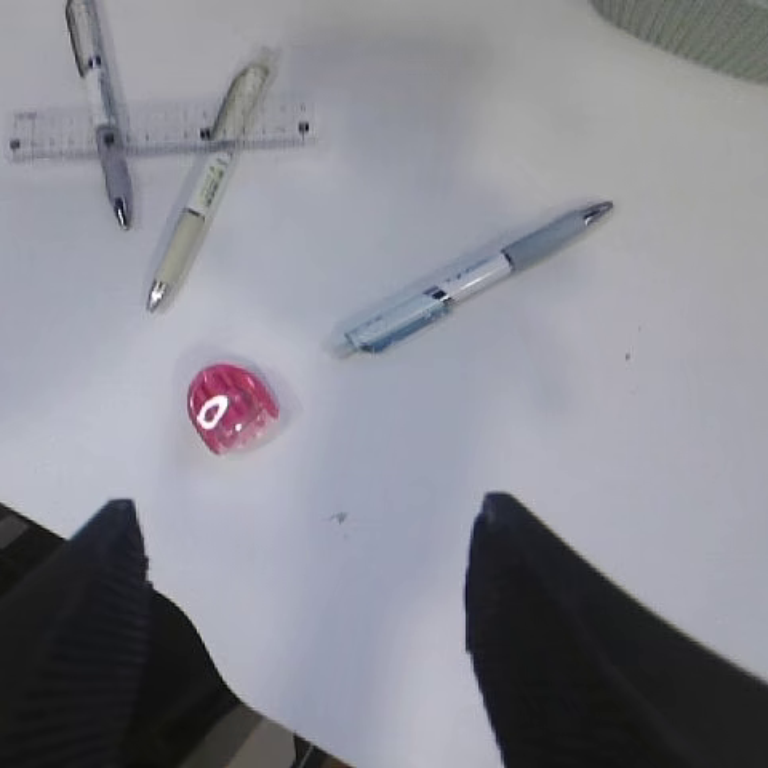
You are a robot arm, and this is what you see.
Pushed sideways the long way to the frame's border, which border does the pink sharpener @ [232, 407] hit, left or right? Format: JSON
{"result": "right"}
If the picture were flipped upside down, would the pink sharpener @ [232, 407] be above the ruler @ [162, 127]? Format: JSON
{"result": "yes"}
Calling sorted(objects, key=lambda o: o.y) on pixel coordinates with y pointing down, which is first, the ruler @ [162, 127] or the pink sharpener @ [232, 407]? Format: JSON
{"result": "the ruler"}
